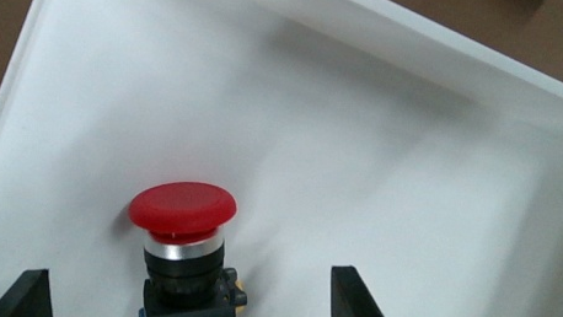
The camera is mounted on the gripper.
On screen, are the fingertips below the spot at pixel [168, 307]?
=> no
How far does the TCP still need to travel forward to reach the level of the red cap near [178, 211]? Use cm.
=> 1.0 cm
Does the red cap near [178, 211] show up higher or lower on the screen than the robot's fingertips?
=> higher
